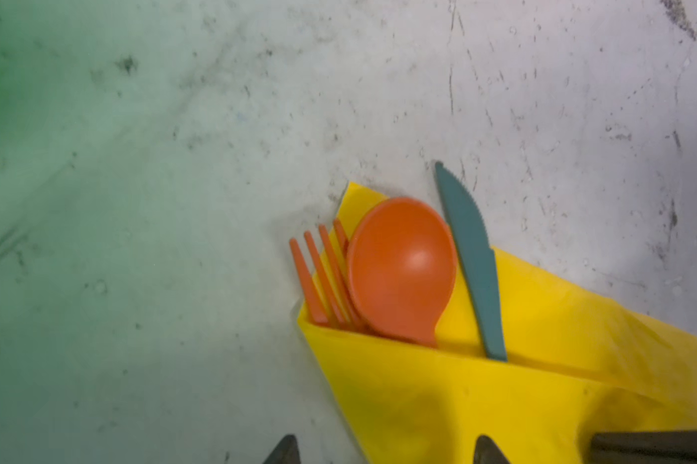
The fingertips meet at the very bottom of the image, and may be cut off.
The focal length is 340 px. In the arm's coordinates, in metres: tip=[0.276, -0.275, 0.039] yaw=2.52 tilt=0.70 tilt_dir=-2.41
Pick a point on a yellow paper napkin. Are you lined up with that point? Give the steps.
Yellow paper napkin: at (458, 427)
Spot straight below the gripper: (377, 442)
Error right in the picture ≈ 0.026 m
Error up in the picture ≈ 0.004 m
Picture right, in the arm's axes = (cos(yaw), sin(yaw)) = (cos(2.52), sin(2.52)) = (-0.813, 0.582)
Picture up, in the arm's axes = (-sin(yaw), cos(yaw)) = (-0.582, -0.813)
Move = error right · picture right + error up · picture up = 0.026 · (-0.813, 0.582) + 0.004 · (-0.582, -0.813) = (-0.023, 0.012) m
Target = tip + move = (0.276, -0.275) + (-0.023, 0.012) = (0.253, -0.263) m
Distance to move = √((-0.023)² + 0.012²) = 0.026 m
Lined up (within 0.02 m)? 0.026 ≥ 0.02, so no
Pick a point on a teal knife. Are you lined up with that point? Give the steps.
Teal knife: at (470, 261)
Spot straight below the gripper: (377, 442)
Error right in the picture ≈ 0.035 m
Error up in the picture ≈ 0.058 m
Picture right, in the arm's axes = (cos(yaw), sin(yaw)) = (cos(2.52), sin(2.52)) = (-0.813, 0.582)
Picture up, in the arm's axes = (-sin(yaw), cos(yaw)) = (-0.582, -0.813)
Move = error right · picture right + error up · picture up = 0.035 · (-0.813, 0.582) + 0.058 · (-0.582, -0.813) = (-0.062, -0.027) m
Target = tip + move = (0.276, -0.275) + (-0.062, -0.027) = (0.214, -0.302) m
Distance to move = √((-0.062)² + (-0.027)²) = 0.068 m
Lined up (within 0.02 m)? 0.068 ≥ 0.02, so no
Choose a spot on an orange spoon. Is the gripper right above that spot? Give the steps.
Orange spoon: at (400, 271)
Spot straight below the gripper: (377, 442)
Error right in the picture ≈ 0.006 m
Error up in the picture ≈ 0.052 m
Picture right, in the arm's axes = (cos(yaw), sin(yaw)) = (cos(2.52), sin(2.52)) = (-0.813, 0.582)
Picture up, in the arm's axes = (-sin(yaw), cos(yaw)) = (-0.582, -0.813)
Move = error right · picture right + error up · picture up = 0.006 · (-0.813, 0.582) + 0.052 · (-0.582, -0.813) = (-0.035, -0.039) m
Target = tip + move = (0.276, -0.275) + (-0.035, -0.039) = (0.241, -0.314) m
Distance to move = √((-0.035)² + (-0.039)²) = 0.052 m
Lined up (within 0.02 m)? 0.052 ≥ 0.02, so no
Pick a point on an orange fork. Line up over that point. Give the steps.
Orange fork: at (310, 294)
Spot straight below the gripper: (377, 442)
Error right in the picture ≈ -0.023 m
Error up in the picture ≈ 0.045 m
Picture right, in the arm's axes = (cos(yaw), sin(yaw)) = (cos(2.52), sin(2.52)) = (-0.813, 0.582)
Picture up, in the arm's axes = (-sin(yaw), cos(yaw)) = (-0.582, -0.813)
Move = error right · picture right + error up · picture up = -0.023 · (-0.813, 0.582) + 0.045 · (-0.582, -0.813) = (-0.007, -0.050) m
Target = tip + move = (0.276, -0.275) + (-0.007, -0.050) = (0.269, -0.325) m
Distance to move = √((-0.007)² + (-0.050)²) = 0.050 m
Lined up already (within 0.02 m)? 0.050 ≥ 0.02, so no
